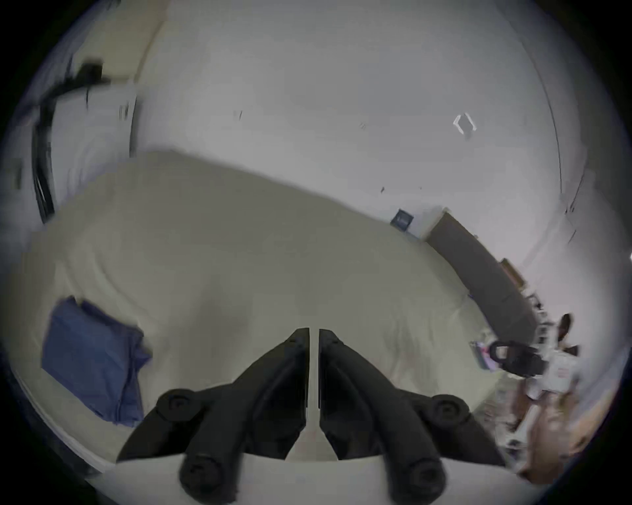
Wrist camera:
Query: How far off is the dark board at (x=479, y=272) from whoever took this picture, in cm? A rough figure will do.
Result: It's roughly 88cm from the lens.
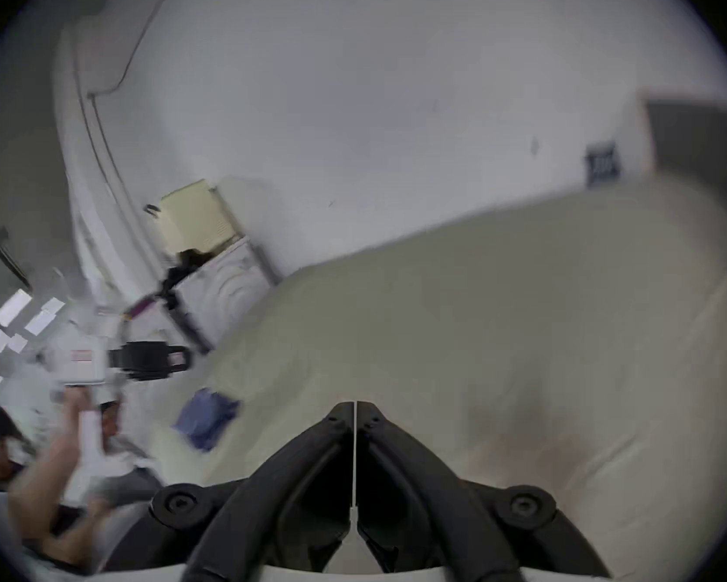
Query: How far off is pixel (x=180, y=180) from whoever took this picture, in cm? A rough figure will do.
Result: It's roughly 146cm from the lens.
